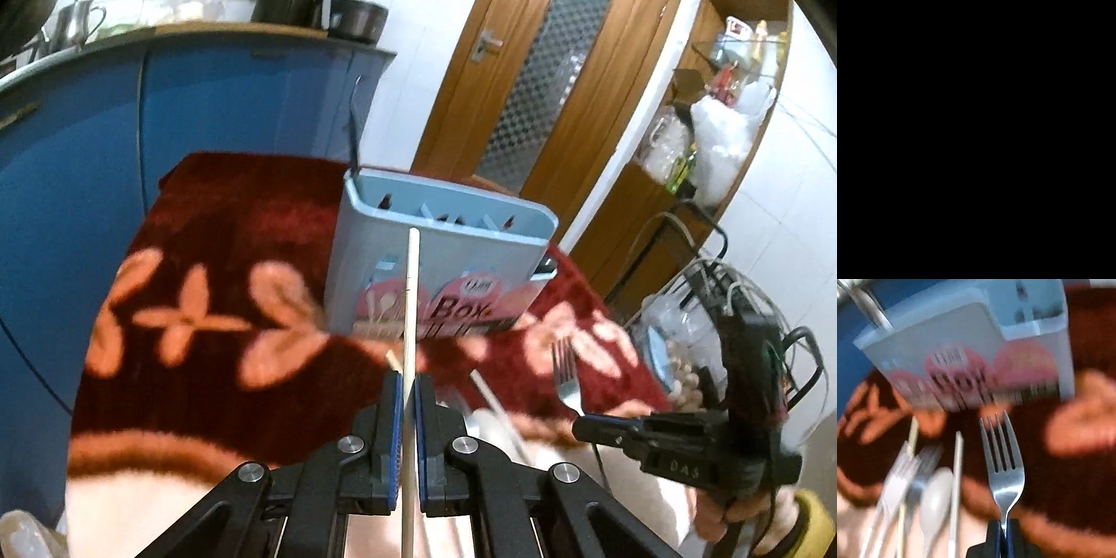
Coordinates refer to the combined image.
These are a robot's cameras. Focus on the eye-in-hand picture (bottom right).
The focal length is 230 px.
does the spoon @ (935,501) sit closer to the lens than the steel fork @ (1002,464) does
no
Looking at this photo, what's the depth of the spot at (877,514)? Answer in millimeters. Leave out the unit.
185
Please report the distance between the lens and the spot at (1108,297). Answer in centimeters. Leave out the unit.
28
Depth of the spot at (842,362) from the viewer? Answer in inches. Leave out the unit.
24
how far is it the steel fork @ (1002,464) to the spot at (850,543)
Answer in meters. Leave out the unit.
0.18
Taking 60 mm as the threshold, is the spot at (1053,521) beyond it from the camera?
yes
